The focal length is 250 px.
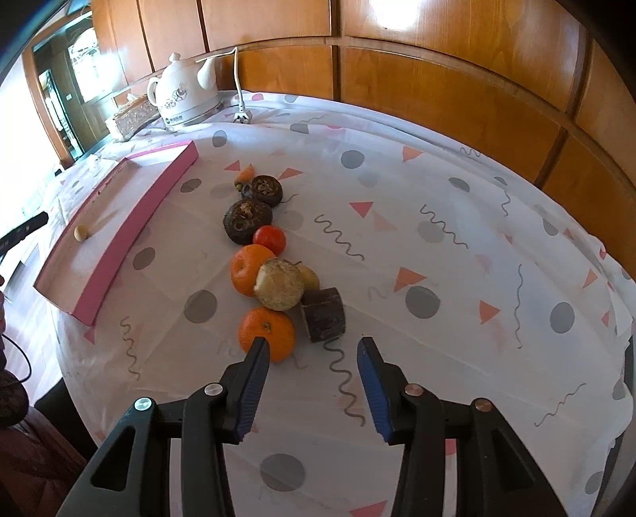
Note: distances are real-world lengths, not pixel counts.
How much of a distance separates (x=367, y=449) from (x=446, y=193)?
0.903ft

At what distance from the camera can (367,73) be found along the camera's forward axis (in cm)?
30.1

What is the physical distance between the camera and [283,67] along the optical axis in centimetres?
36.2

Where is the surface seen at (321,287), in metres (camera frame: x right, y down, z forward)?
(0.007, 0.008, 0.205)

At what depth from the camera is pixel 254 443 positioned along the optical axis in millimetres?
135

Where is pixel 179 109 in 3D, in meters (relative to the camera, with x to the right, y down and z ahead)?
(-0.297, -0.376, 0.390)

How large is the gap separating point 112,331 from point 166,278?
0.08m

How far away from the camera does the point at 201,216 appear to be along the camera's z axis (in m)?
0.25

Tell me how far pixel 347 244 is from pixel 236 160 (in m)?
0.22

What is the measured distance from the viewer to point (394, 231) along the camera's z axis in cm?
23.7

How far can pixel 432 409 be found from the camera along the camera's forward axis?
0.197 feet

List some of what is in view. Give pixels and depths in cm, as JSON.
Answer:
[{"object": "tan round fruit", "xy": [279, 283], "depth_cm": 15.4}, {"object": "red tomato", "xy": [270, 240], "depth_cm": 20.5}, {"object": "small carrot", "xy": [245, 175], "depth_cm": 26.5}]

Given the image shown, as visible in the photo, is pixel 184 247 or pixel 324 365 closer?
pixel 324 365

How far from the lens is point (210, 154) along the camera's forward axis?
33.0cm

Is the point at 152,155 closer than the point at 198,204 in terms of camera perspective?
No

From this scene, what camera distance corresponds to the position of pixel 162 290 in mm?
203

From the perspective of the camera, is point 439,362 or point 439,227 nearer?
point 439,362

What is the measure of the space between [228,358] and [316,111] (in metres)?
0.43
